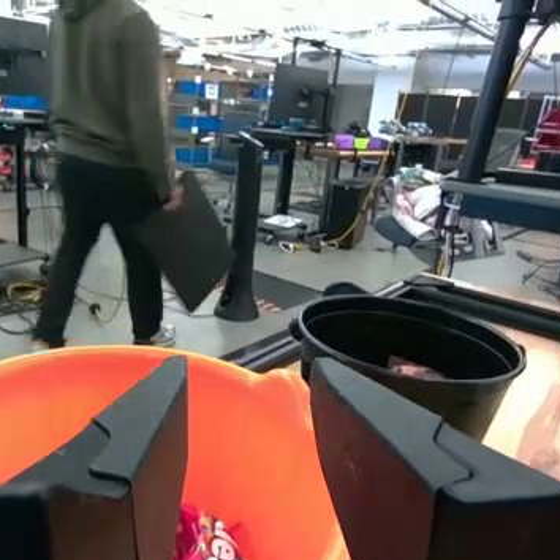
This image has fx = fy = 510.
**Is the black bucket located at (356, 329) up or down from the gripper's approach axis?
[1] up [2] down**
[2]

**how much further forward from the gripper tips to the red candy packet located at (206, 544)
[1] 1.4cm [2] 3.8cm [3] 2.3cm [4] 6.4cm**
[4]

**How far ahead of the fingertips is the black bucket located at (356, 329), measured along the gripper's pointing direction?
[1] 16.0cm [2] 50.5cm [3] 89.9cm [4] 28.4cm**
[4]

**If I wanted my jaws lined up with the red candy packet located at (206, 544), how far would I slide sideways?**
left: 1.0cm

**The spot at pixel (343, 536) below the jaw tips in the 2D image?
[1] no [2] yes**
[2]

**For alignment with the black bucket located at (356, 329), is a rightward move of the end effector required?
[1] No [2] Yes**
[2]

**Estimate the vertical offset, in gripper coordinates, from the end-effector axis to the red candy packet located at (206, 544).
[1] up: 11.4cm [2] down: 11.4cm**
[2]

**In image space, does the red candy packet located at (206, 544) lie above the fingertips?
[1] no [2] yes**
[1]

